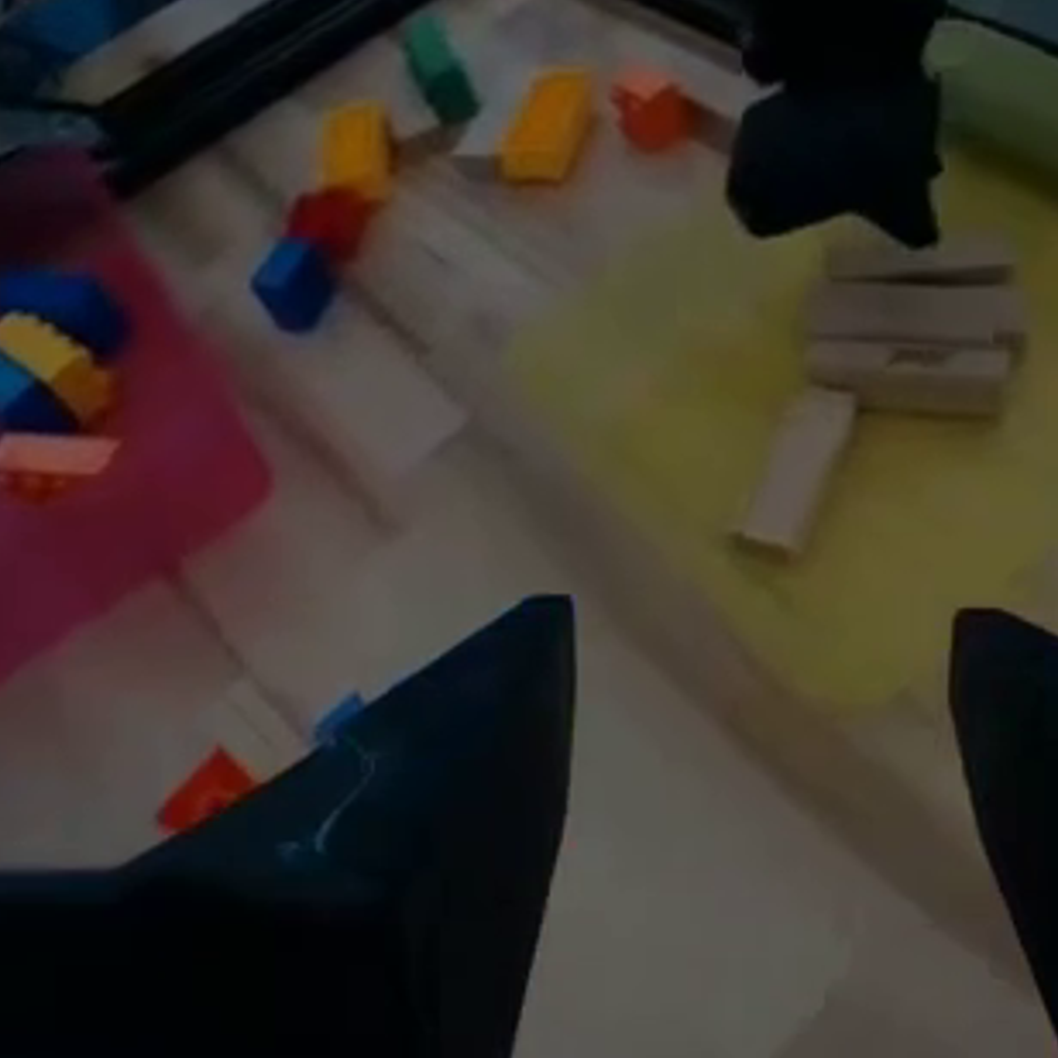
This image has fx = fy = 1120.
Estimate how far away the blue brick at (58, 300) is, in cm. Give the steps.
Real span ≈ 7.1 cm
Edges: (6, 275), (129, 335)
Apparent span = √((129 − 6)² + (335 − 275)²) = 137 px
Depth = focal length × real span ÷ apparent span = 1120 × 7.1 ÷ 137 = 58.0 cm
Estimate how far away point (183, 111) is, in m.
0.67
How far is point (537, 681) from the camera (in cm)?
8.6
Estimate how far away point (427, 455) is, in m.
0.48
